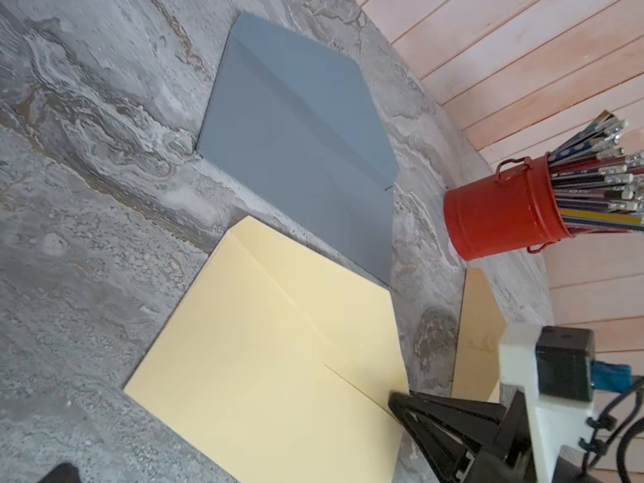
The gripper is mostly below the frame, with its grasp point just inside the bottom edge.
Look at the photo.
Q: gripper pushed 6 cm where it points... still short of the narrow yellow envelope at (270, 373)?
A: yes
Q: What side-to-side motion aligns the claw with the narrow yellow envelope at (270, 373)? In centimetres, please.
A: 0.5 cm left
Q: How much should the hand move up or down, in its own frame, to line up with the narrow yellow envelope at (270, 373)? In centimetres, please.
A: 8.8 cm down
